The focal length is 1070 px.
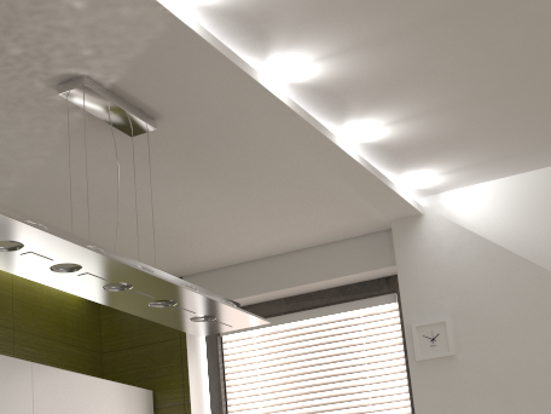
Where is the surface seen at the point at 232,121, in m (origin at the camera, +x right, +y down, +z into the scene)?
(-0.16, -0.32, 4.05)

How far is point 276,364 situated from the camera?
573 centimetres

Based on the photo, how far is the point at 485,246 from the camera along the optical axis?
5.10 m

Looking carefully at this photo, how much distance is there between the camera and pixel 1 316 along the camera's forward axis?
17.3 feet

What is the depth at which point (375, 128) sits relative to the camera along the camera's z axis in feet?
14.7

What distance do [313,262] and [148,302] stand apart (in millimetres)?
1931

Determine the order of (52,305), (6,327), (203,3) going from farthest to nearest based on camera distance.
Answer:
1. (52,305)
2. (6,327)
3. (203,3)

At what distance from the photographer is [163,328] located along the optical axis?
19.3 feet

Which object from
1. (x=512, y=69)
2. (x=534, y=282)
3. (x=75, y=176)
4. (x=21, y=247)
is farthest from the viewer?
(x=534, y=282)

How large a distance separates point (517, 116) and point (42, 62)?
2.01 m

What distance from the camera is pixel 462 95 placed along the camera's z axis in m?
4.25

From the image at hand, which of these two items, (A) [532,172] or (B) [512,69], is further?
(A) [532,172]

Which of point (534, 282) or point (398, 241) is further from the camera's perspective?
point (398, 241)

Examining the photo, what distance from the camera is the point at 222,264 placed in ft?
18.9

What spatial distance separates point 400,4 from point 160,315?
1391mm

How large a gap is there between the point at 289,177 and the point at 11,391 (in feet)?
5.12

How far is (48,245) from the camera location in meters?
3.08

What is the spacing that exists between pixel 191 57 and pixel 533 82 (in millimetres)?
1405

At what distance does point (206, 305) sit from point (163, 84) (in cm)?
81

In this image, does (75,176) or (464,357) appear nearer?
(75,176)

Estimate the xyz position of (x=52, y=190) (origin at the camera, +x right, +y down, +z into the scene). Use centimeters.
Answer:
(-95, -7, 451)

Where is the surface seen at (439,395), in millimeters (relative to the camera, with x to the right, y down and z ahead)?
(745, 863, 4992)

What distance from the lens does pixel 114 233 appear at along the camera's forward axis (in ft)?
16.7
